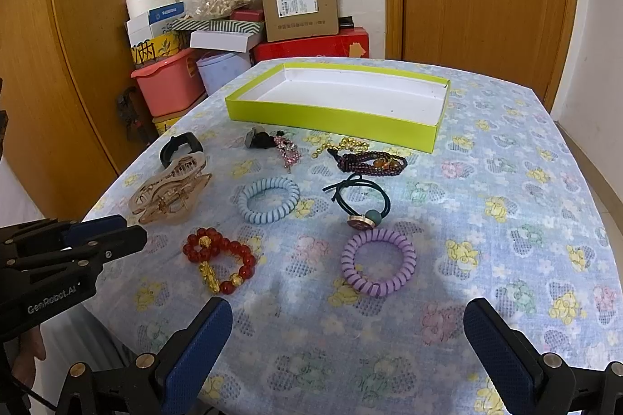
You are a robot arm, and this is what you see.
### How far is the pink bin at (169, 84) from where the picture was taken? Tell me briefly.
72.3 centimetres from the camera.

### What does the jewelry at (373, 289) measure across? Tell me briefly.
Roughly 5.1 centimetres.

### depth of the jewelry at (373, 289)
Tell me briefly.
Roughly 17.3 centimetres from the viewpoint.

